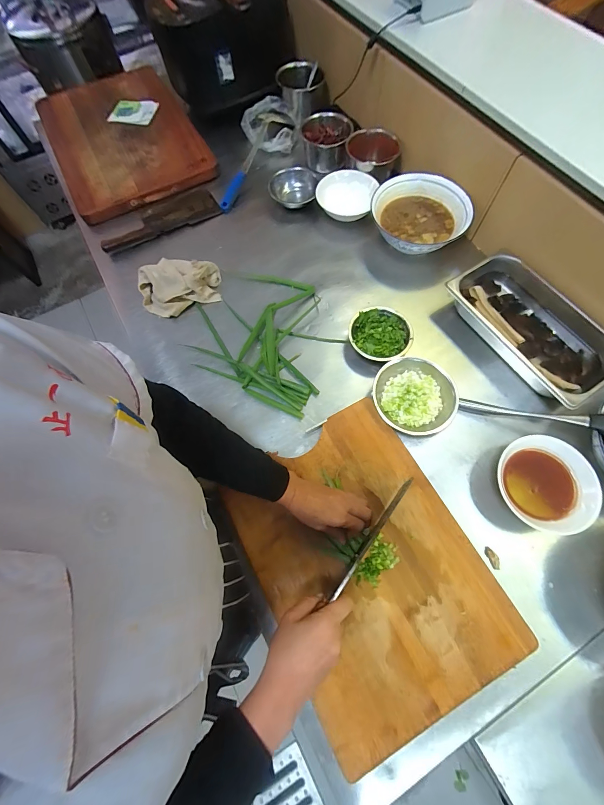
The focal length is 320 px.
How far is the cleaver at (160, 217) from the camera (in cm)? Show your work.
Endpoints: (100, 243), (216, 200)
Physical span ≈ 31.3 cm
Apparent span = √((216 - 100)² + (243 - 200)²) = 124 px
Depth = focal length × physical span / apparent span = 320 × 31.3 / 124 = 80.8 cm
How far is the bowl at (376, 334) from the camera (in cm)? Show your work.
Endpoints: (348, 335), (412, 335)
Physical span ≈ 13.0 cm
Apparent span = 412 - 348 = 64 px
Depth = focal length × physical span / apparent span = 320 × 13.0 / 64 = 65.0 cm
